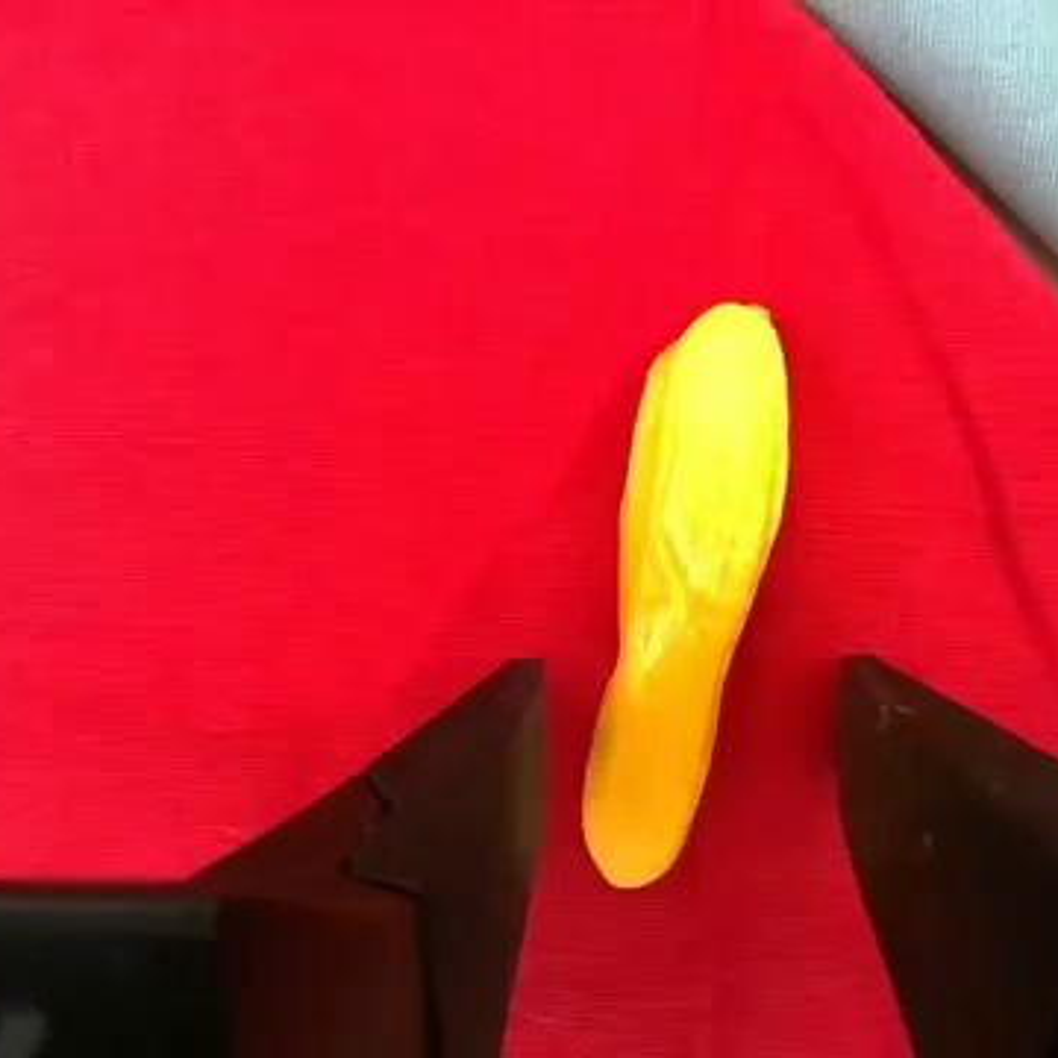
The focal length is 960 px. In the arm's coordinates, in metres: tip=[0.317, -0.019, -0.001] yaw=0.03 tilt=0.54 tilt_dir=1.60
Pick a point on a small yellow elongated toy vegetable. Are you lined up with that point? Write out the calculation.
Small yellow elongated toy vegetable: pixel (703, 495)
Spot straight below the gripper: (666, 704)
Error right in the picture ≈ 0.004 m
Error up in the picture ≈ 0.021 m
Picture right, in the arm's axes = (cos(yaw), sin(yaw)) = (cos(0.03), sin(0.03)) = (1.000, 0.030)
Picture up, in the arm's axes = (-sin(yaw), cos(yaw)) = (-0.030, 1.000)
Move = error right × picture right + error up × picture up = 0.004 × (1.000, 0.030) + 0.021 × (-0.030, 1.000) = (0.003, 0.021) m
Target = tip + move = (0.317, -0.019) + (0.003, 0.021) = (0.320, 0.002) m
Distance to move = √(0.003² + 0.021²) = 0.021 m
Lined up (within 0.02 m)? 0.021 ≥ 0.02, so no
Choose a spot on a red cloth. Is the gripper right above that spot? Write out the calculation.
Red cloth: pixel (163, 304)
Spot straight below the gripper: (666, 704)
Error right in the picture ≈ -0.060 m
Error up in the picture ≈ 0.047 m
Picture right, in the arm's axes = (cos(yaw), sin(yaw)) = (cos(0.03), sin(0.03)) = (1.000, 0.030)
Picture up, in the arm's axes = (-sin(yaw), cos(yaw)) = (-0.030, 1.000)
Move = error right × picture right + error up × picture up = -0.060 × (1.000, 0.030) + 0.047 × (-0.030, 1.000) = (-0.061, 0.045) m
Target = tip + move = (0.317, -0.019) + (-0.061, 0.045) = (0.256, 0.026) m
Distance to move = √((-0.061)² + 0.045²) = 0.076 m
Lined up (within 0.02 m)? 0.076 ≥ 0.02, so no
